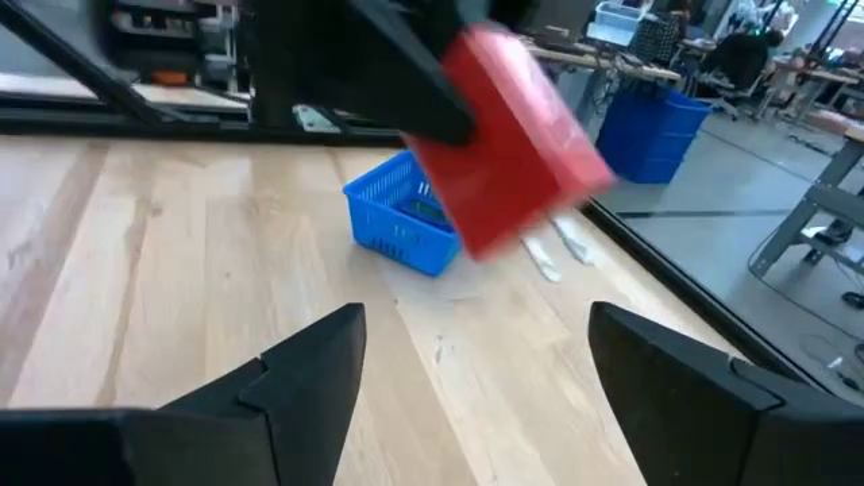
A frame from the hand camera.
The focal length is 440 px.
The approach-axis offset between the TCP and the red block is 2.3 cm.
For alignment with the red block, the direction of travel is right.
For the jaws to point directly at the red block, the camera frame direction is up.
